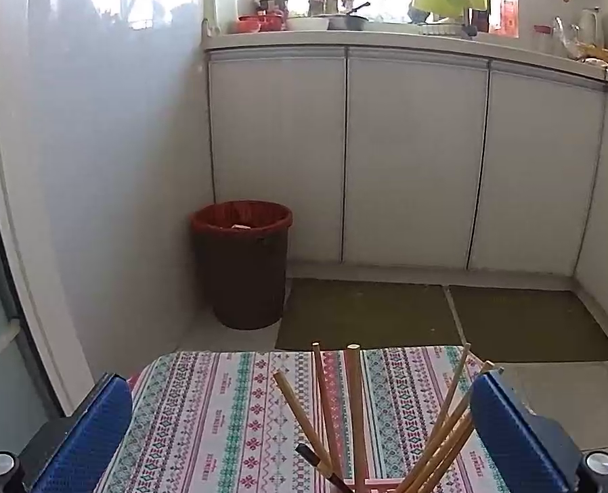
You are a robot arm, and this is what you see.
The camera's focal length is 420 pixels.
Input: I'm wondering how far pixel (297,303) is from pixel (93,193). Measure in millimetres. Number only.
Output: 739
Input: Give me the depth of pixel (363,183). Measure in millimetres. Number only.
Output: 1209
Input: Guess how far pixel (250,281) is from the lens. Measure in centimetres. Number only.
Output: 107.9
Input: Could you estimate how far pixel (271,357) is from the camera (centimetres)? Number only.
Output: 60.4
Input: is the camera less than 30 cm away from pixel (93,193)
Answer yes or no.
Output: No
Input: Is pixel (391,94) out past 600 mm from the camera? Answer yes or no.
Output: Yes
